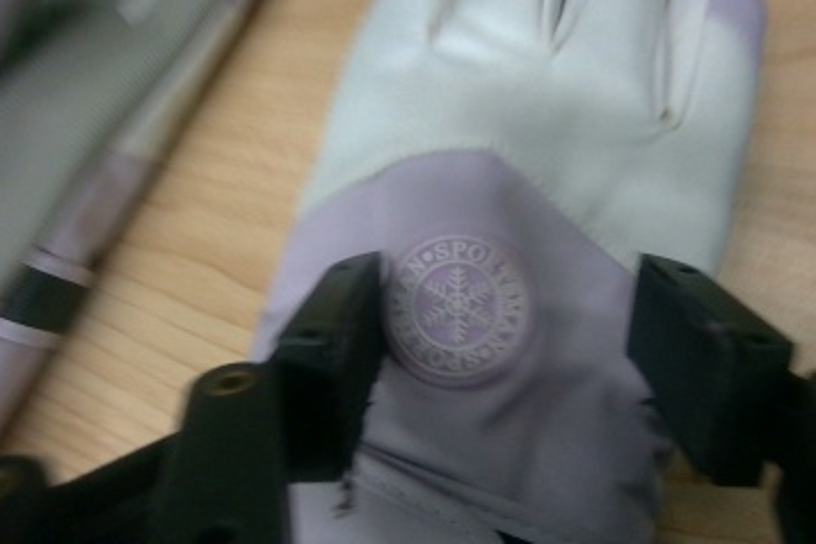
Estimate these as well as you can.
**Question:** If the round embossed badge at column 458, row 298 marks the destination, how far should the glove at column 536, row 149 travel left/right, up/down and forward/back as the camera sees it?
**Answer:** Left by 1.6 centimetres; down by 3.0 centimetres; back by 0.8 centimetres.

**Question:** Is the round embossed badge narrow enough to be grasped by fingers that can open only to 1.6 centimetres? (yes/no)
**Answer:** No.

